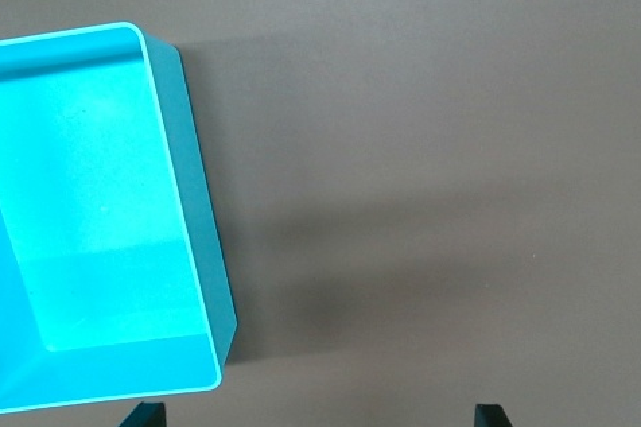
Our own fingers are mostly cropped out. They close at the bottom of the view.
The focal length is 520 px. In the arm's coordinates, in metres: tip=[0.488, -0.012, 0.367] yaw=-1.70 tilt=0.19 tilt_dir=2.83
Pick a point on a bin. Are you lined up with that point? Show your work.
Bin: pixel (198, 213)
Going straight down, the gripper lands at: (358, 179)
Gap right in the picture ≈ -0.145 m
Gap up in the picture ≈ -0.018 m
Picture right, in the arm's axes = (cos(yaw), sin(yaw)) = (cos(-1.70), sin(-1.70)) = (-0.129, -0.992)
Picture up, in the arm's axes = (-sin(yaw), cos(yaw)) = (0.992, -0.129)
Move = gap right × picture right + gap up × picture up = -0.145 × (-0.129, -0.992) + (-0.018) × (0.992, -0.129) = (0.001, 0.146) m
Goal = tip + move = (0.488, -0.012) + (0.001, 0.146) = (0.489, 0.134) m
Length of the move = √(0.001² + 0.146²) = 0.146 m
Lined up (within 0.02 m)? 0.146 ≥ 0.02, so no
